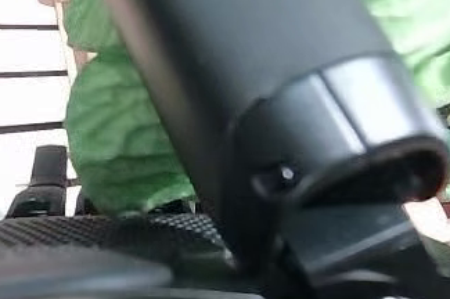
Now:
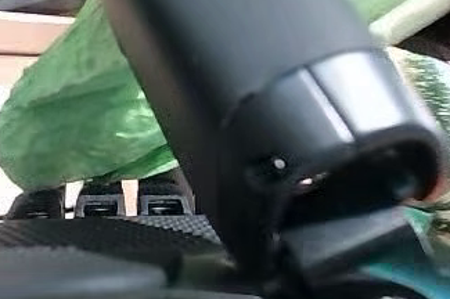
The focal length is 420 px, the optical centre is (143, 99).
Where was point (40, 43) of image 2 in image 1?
out of view
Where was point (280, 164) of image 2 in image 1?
on the gripper
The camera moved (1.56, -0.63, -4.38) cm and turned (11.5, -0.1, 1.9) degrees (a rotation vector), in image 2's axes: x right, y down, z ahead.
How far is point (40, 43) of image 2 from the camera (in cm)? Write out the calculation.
In image 1: out of view, so can't triangulate
Depth ~ 58.9 cm
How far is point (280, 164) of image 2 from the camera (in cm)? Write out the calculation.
In image 1: it moves with the camera, so can't triangulate
Depth ~ 5.0 cm
